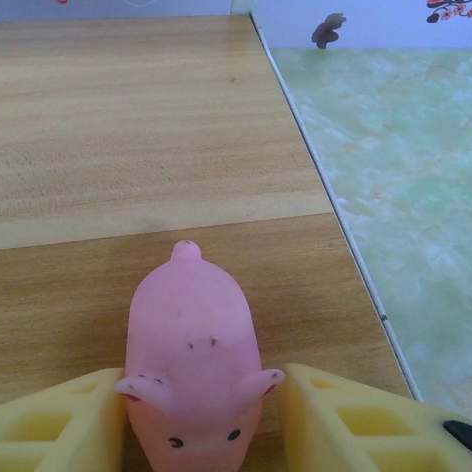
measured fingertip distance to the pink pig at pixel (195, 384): 2 centimeters
